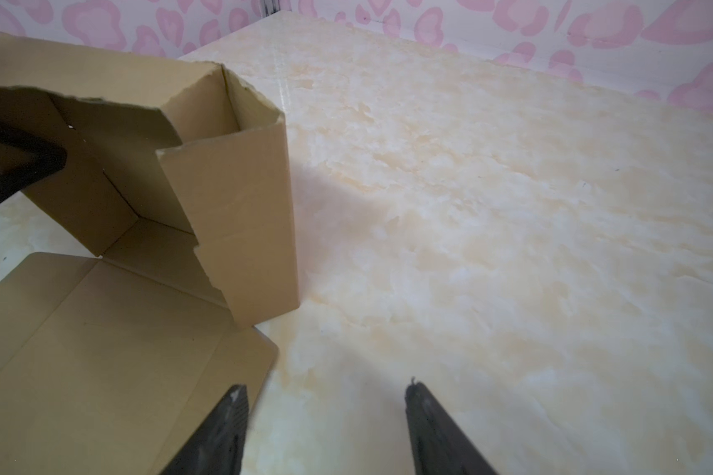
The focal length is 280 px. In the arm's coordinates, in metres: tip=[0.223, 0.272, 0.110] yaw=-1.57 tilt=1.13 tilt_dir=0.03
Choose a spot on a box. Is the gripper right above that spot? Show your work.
Box: pixel (84, 368)
Where the gripper would land: (336, 435)
Gap right in the image ≈ -0.187 m
Gap up in the image ≈ 0.038 m
Image right, in the arm's axes = (cos(yaw), sin(yaw)) = (cos(-1.57), sin(-1.57)) = (0.001, -1.000)
Image up, in the arm's axes = (-sin(yaw), cos(yaw)) = (1.000, 0.001)
Move = gap right × image right + gap up × image up = -0.187 × (0.001, -1.000) + 0.038 × (1.000, 0.001) = (0.038, 0.187) m
Target = tip + move = (0.223, 0.272) + (0.038, 0.187) = (0.261, 0.459) m
Distance to move = √(0.038² + 0.187²) = 0.191 m
Lined up (within 0.02 m)? 0.191 ≥ 0.02, so no
